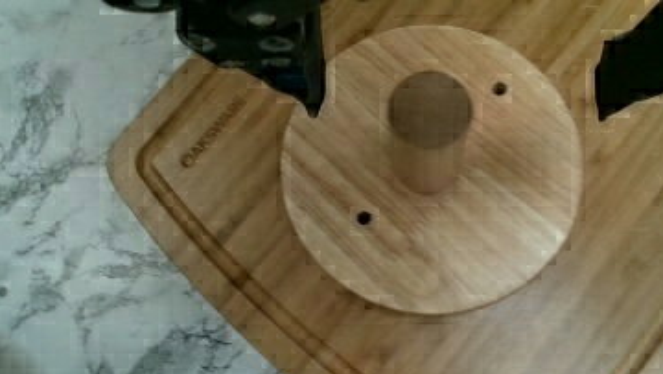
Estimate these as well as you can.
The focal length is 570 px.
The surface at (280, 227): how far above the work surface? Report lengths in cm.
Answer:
2.0 centimetres.
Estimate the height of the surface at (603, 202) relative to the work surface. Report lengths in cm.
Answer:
1.8 centimetres.
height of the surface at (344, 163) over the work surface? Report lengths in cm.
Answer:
4.4 centimetres.
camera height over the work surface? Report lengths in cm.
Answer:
30.6 centimetres.
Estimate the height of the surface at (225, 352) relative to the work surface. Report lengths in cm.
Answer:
0.0 centimetres.
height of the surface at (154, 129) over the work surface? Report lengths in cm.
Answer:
1.9 centimetres.
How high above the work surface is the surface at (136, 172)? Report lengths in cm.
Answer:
1.9 centimetres.
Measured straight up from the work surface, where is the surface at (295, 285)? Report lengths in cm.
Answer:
2.0 centimetres.
